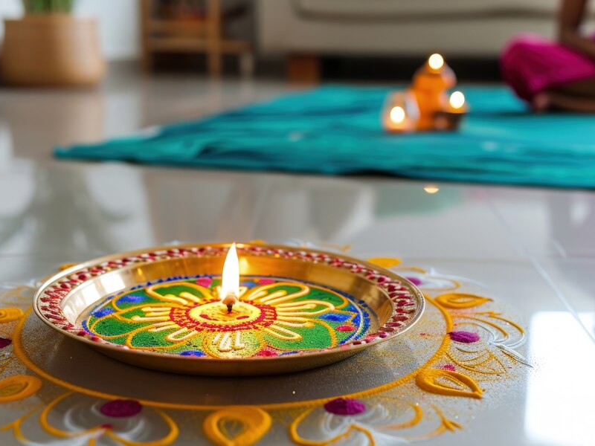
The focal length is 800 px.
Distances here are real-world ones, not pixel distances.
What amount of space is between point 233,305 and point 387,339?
0.56ft

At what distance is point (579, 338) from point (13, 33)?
3.13 metres

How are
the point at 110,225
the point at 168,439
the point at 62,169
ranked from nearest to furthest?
1. the point at 168,439
2. the point at 110,225
3. the point at 62,169

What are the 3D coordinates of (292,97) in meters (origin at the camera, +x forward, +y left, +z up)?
(2.89, 0.02, 0.45)

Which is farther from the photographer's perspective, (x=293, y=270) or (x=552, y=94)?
(x=552, y=94)

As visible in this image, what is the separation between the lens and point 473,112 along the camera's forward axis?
8.54ft

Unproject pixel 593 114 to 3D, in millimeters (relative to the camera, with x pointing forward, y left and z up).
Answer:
(2560, -949, 349)

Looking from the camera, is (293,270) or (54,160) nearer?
(293,270)

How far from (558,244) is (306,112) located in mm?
1471

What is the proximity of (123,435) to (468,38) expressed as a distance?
347 centimetres

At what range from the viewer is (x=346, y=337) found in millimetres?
682

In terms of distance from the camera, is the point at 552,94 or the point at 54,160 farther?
the point at 552,94

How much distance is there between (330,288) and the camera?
0.81m

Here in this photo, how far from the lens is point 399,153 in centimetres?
176

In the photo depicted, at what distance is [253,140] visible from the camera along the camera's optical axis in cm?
191

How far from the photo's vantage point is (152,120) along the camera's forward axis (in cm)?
243

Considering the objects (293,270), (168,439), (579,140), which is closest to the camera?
(168,439)

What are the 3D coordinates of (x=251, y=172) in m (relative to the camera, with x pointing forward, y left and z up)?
(1.65, 0.10, 0.10)

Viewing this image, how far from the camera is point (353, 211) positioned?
1.30 m

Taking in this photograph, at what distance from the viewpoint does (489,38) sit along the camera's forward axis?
12.2 feet

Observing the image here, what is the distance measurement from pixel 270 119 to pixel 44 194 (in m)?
1.06

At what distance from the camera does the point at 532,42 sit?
8.72 ft

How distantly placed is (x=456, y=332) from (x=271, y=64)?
13.8 feet
